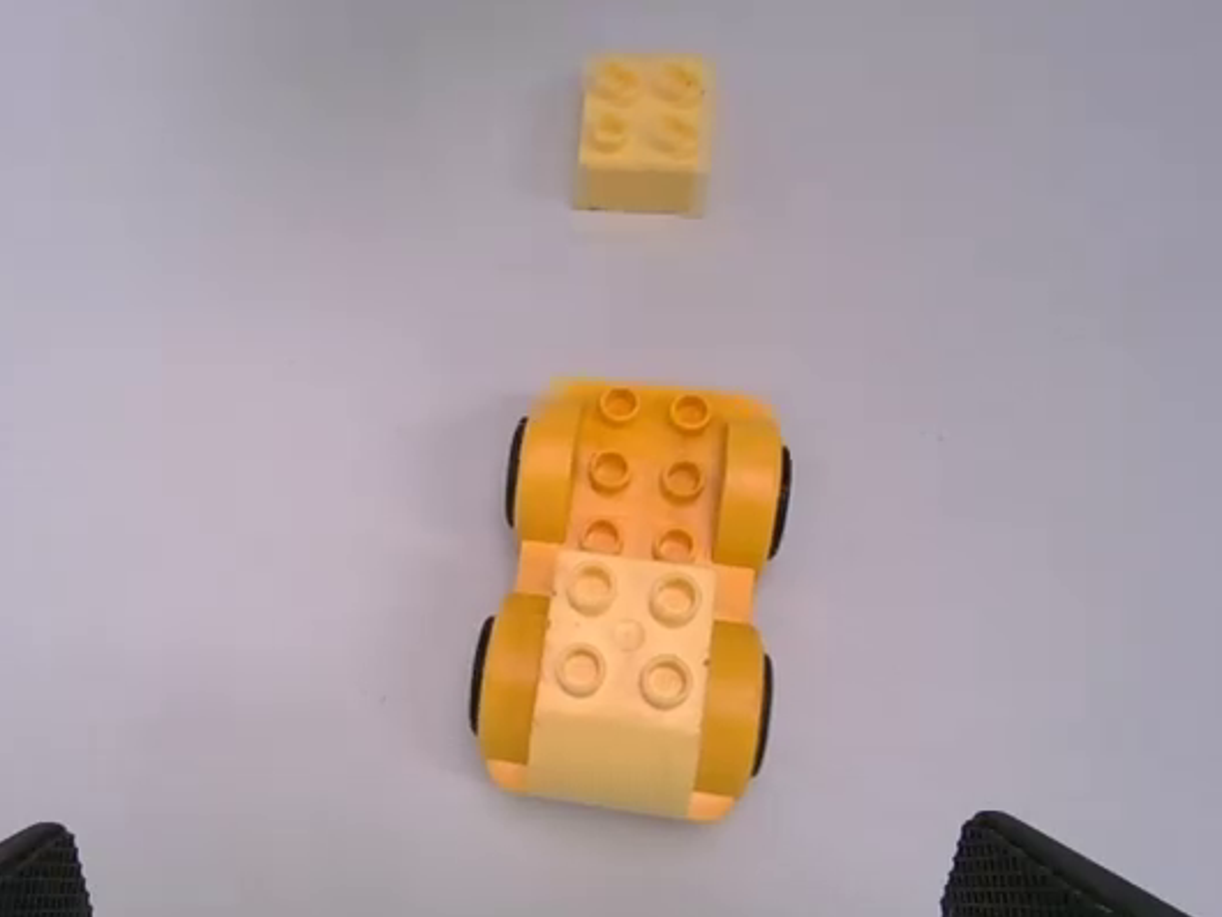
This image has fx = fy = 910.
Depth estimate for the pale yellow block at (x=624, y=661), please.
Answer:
Roughly 0.17 metres
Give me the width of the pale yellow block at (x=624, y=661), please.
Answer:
Roughly 0.03 metres
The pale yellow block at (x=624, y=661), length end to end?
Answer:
Roughly 0.05 metres
